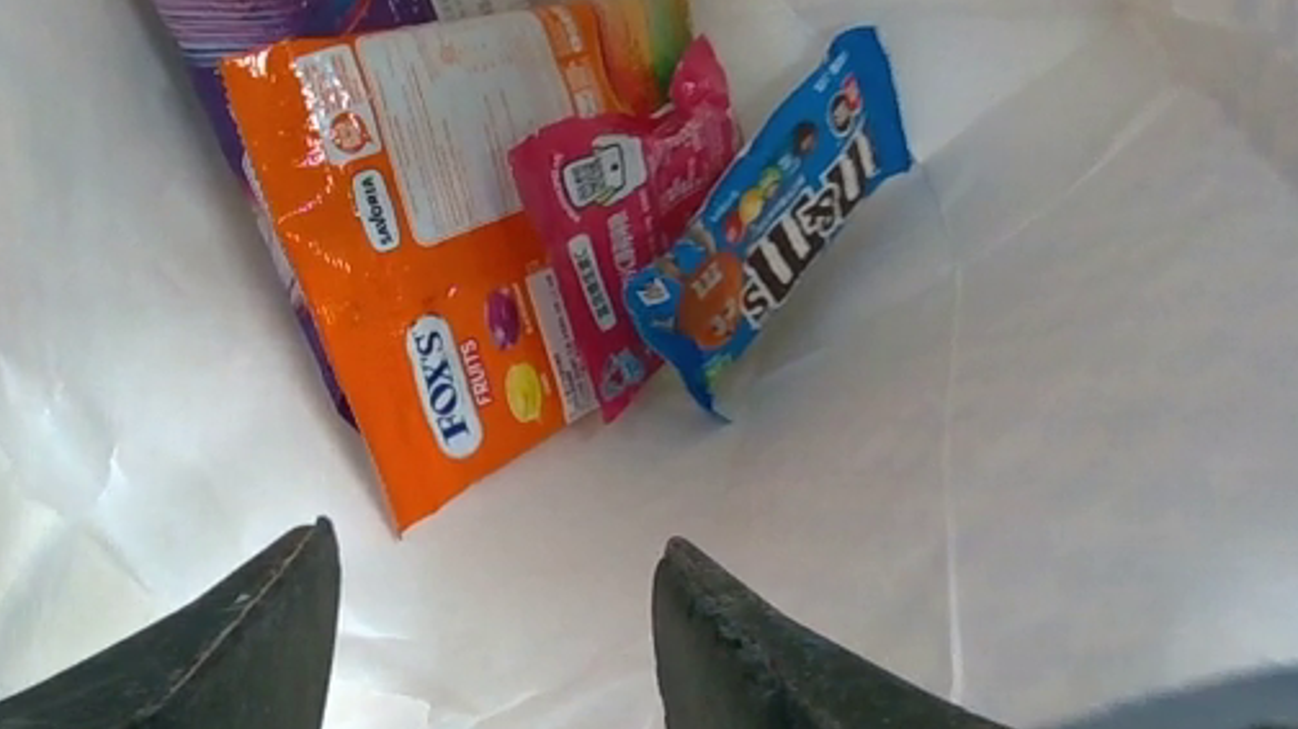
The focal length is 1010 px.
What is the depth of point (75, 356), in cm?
28.4
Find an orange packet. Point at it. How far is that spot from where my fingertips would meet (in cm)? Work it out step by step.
Where the fingertips would meet: at (489, 563), depth: about 14.9 cm
Orange packet: at (379, 137), depth: about 28.0 cm
Forward = object depth - fingertip depth = 28.0 - 14.9 = 13.1 cm
Right of the fingertips: about -3.2 cm
Down from the fingertips: about -10.1 cm
Total distance = sqrt(forward^2 + right^2 + down^2) = sqrt(13.1^2 + (-3.2)^2 + (-10.1)^2) = 16.8 cm
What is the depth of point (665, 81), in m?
0.327
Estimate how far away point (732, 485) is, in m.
0.333
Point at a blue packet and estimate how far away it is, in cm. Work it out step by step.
Position in the image: (701, 305)
Edges: (662, 356), (890, 73)
Apparent size = sqrt((890 - 662)^2 + (356 - 73)^2) = 363 px
Real size: about 12.3 cm
Depth = focal length * real size / apparent size = 1010 * 12.3 / 363 = 34.2 cm
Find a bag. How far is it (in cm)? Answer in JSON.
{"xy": [1113, 137], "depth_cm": 29.5}
